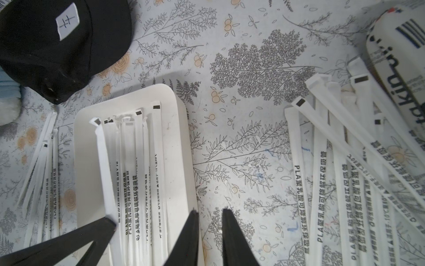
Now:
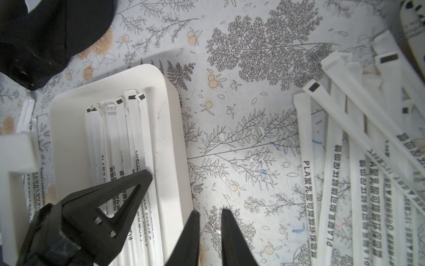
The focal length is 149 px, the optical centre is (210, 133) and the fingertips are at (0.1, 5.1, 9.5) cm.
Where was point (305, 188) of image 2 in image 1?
[297, 189]
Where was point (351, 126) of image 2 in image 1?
[333, 136]
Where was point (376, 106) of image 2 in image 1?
[353, 119]
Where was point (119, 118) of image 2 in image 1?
[137, 128]
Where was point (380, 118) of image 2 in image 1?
[356, 128]
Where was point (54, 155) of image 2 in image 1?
[73, 162]
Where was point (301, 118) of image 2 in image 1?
[291, 129]
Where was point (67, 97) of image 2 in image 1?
[89, 111]
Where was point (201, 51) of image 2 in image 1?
[205, 72]
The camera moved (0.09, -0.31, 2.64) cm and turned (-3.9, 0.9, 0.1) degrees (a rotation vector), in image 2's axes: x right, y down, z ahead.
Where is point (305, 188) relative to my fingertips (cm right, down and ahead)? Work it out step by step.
Same point in image 1: (297, 189)
Lens distortion: small
Corrected for the turn = (297, 189) rotated by (3.9, -0.9, -0.1) degrees = (292, 177)
Parallax in x = 292 - 305 = -13 px
Pixels from centre = 292 - 210 = 82 px
Depth = (focal length · move right - pixels from centre · move ahead) / parallax = (149 · 0.09 - 82 · 2.64) / (-13) = (13.41 - 216.48) / (-13) = -203.07 / (-13) = 15.6 cm
Right of the camera ≈ 10.0 cm
Down from the camera ≈ 5.4 cm
From the fingertips = (right, down, depth) - fingertips = (10.0, 5.4, 15.6) - (0.1, 5.1, 9.5) = (9.9, 0.3, 6.1) cm
Would closing now pinch that exact spot? no
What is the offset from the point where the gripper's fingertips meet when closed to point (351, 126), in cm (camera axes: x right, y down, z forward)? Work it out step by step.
Same point in image 1: (333, 136)
Lens distortion: small
Corrected for the turn = (333, 136) rotated by (3.9, -0.9, -0.1) degrees = (329, 126)
Parallax in x = 329 - 351 = -22 px
Pixels from centre = 329 - 210 = 119 px
Depth = (focal length · move right - pixels from centre · move ahead) / parallax = (149 · 0.09 - 119 · 2.64) / (-22) = (13.41 - 314.16) / (-22) = -300.75 / (-22) = 13.7 cm
Right of the camera = (x - centre x) · depth / focal length = (351 - 210) · 13.7 / 149 = 13.0 cm
Down from the camera = (y - centre y) · depth / focal length = (126 - 133) · 13.7 / 149 = -0.6 cm
From the fingertips = (right, down, depth) - fingertips = (13.0, -0.6, 13.7) - (0.1, 5.1, 9.5) = (12.9, -5.7, 4.2) cm
Would closing now pinch that exact spot? no
